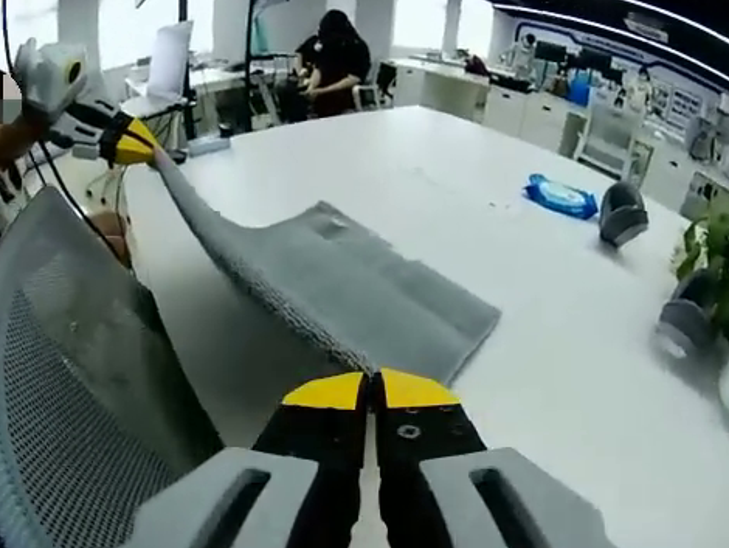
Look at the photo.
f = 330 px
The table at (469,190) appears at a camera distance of 25.7 inches.
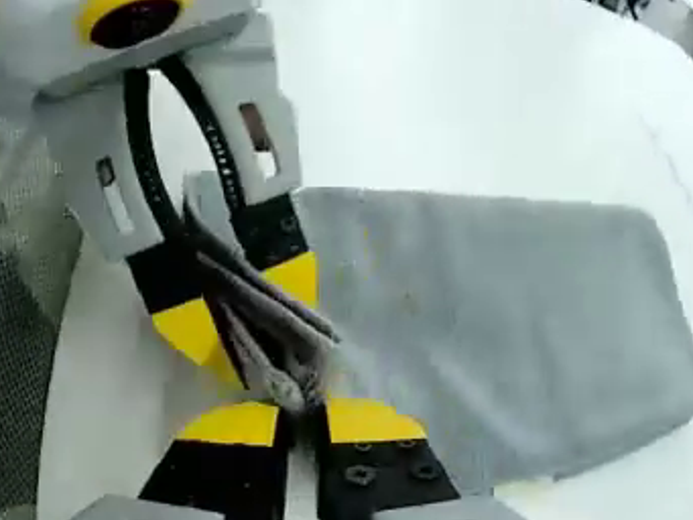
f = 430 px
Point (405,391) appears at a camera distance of 8.1 inches.
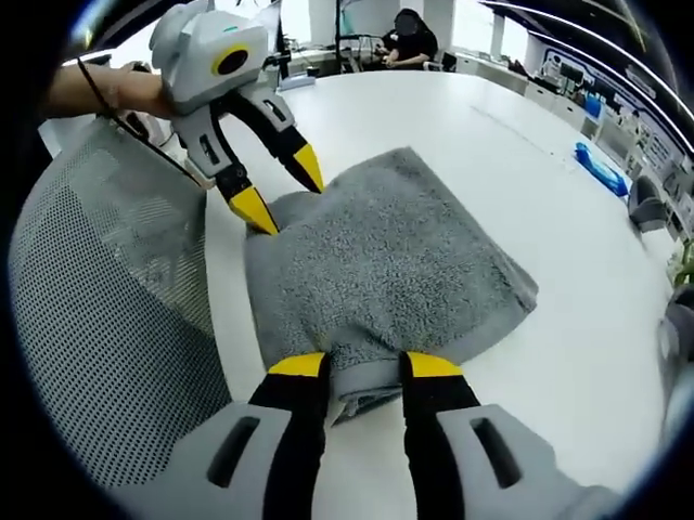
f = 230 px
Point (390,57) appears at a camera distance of 62.9 inches.
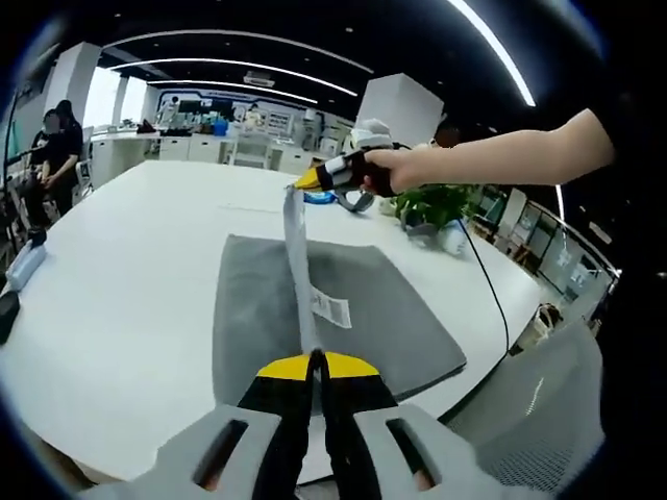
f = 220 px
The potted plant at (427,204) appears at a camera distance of 29.7 inches.
